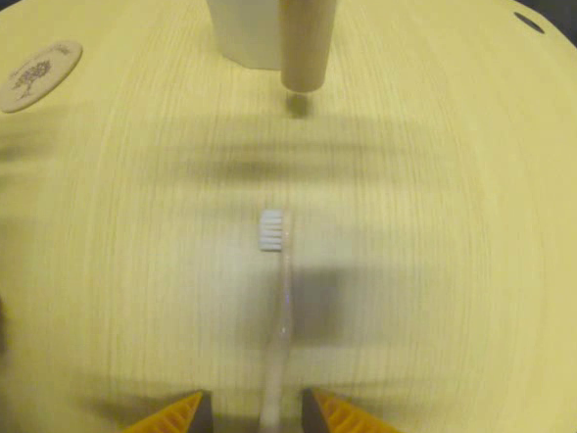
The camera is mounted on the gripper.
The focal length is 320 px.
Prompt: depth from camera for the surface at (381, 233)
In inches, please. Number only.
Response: 6.3

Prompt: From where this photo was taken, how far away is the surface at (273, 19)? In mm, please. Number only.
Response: 140

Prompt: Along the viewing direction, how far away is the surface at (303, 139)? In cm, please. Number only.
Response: 17.3

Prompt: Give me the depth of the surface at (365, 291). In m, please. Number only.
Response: 0.150

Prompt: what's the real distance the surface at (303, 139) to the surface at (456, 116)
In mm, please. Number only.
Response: 113

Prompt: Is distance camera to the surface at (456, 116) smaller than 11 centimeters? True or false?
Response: False.

